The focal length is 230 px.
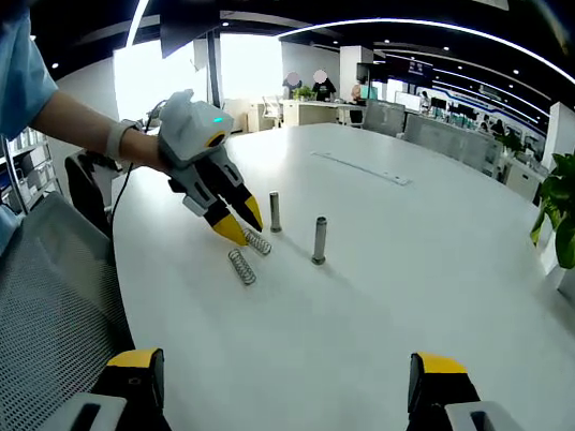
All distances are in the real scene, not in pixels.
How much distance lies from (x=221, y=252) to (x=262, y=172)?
0.29m

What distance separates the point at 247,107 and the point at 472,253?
5.11 meters

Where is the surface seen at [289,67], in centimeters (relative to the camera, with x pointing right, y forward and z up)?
(6.4, 453.1, 351.4)

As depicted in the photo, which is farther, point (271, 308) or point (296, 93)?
point (296, 93)

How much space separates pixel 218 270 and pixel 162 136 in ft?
0.56

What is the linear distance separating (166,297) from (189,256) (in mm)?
71

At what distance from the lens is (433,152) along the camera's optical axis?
2.810 ft

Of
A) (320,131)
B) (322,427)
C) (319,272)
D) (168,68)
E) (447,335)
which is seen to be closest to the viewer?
(322,427)

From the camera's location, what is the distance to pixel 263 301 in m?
0.22

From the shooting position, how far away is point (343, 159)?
2.074ft

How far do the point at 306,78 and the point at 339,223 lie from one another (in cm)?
564.2

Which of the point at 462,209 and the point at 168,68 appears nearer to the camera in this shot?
the point at 462,209

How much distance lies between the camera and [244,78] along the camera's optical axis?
4.25 m

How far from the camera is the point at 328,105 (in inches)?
126.88

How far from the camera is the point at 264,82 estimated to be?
4.49m

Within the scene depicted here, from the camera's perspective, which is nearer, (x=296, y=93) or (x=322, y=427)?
(x=322, y=427)

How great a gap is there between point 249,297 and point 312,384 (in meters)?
0.11

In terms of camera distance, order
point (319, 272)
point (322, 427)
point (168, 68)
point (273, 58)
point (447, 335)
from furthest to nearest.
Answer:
point (273, 58), point (168, 68), point (319, 272), point (447, 335), point (322, 427)

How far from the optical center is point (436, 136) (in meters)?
0.88

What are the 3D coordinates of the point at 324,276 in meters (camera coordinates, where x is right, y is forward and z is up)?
(0.043, 0.252, -0.069)

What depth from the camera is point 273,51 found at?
4.19 meters

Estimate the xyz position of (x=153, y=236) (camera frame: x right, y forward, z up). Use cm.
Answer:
(-21.7, 32.5, -2.8)

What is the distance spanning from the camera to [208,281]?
0.25 m
